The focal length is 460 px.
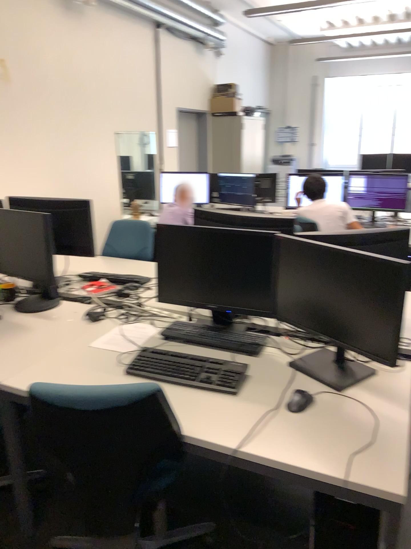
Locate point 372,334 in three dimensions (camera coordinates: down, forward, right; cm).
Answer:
(23, 156, 57)

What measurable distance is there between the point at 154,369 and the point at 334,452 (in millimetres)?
727

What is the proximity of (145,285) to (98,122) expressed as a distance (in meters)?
2.33

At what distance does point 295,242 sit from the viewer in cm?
180

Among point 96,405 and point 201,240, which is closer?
point 96,405

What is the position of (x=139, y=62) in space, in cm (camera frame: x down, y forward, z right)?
(-223, 495, -71)

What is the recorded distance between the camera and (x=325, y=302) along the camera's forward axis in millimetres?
1711

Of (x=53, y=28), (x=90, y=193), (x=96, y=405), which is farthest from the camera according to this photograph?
(x=90, y=193)

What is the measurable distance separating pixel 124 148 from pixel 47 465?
3.49 m

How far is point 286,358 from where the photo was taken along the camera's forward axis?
1.87 meters

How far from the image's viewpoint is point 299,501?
202 cm

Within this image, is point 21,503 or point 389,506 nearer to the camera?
point 389,506

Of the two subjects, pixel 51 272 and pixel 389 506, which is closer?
pixel 389 506

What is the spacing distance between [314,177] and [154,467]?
12.2 feet

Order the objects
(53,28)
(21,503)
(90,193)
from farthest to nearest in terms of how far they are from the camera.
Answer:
1. (90,193)
2. (53,28)
3. (21,503)

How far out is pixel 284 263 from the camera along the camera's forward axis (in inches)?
73.1

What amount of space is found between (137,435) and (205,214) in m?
1.35

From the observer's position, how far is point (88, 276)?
9.71 ft

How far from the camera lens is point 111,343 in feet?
6.60

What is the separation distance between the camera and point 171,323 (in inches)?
86.1

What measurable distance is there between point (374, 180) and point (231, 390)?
348 centimetres

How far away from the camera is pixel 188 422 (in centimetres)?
144

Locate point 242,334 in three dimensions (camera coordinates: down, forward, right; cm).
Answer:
(30, 207, 17)
